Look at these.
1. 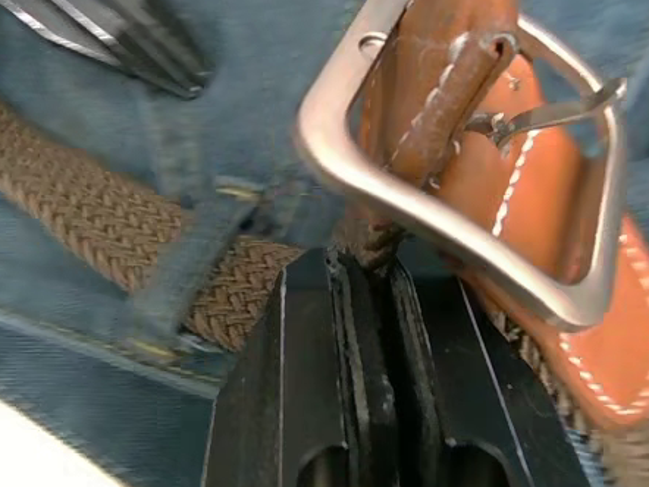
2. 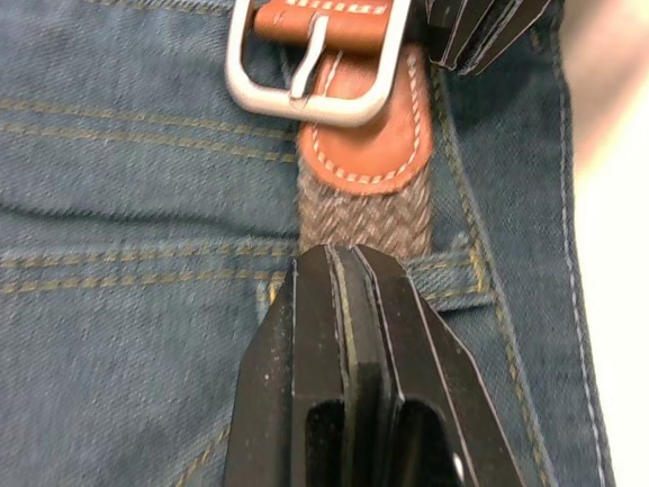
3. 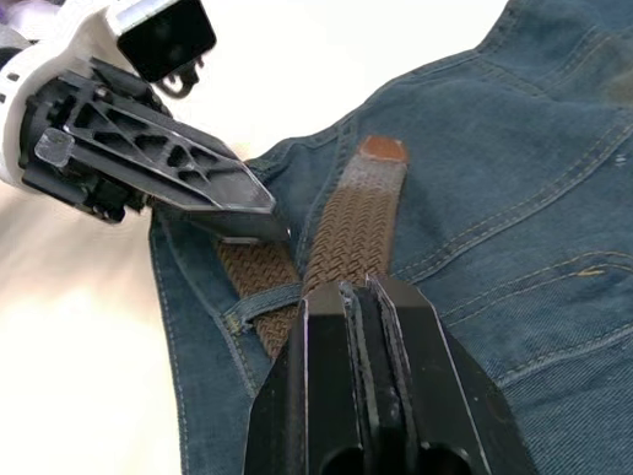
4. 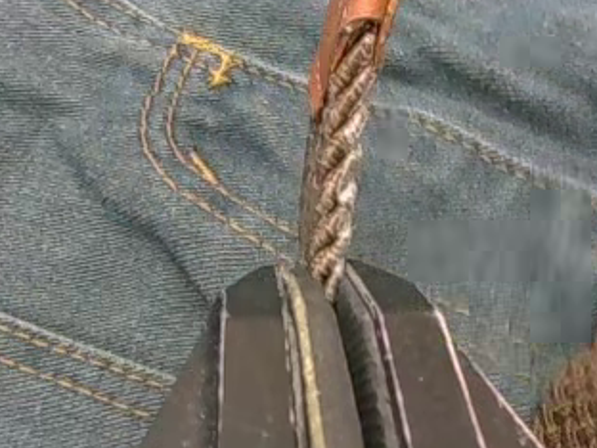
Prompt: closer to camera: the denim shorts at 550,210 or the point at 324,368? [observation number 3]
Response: point at 324,368

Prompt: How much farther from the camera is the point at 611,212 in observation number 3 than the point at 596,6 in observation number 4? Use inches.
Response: 1.5

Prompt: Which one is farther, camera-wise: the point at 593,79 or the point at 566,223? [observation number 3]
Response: point at 593,79

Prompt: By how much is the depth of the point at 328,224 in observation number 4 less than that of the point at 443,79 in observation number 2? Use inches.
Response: 1.1

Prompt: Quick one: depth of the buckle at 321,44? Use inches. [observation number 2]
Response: 3.8

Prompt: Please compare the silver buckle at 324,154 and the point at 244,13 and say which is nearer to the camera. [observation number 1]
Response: silver buckle at 324,154

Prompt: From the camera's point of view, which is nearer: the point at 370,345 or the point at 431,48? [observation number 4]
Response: point at 370,345

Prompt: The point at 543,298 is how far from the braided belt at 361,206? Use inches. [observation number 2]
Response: 2.0

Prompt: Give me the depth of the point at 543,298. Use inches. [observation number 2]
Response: 4.2

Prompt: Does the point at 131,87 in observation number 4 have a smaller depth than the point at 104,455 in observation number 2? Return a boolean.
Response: False

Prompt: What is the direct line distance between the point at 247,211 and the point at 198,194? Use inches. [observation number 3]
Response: 0.8

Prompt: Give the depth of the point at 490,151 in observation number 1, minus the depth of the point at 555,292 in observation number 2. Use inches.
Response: -1.0

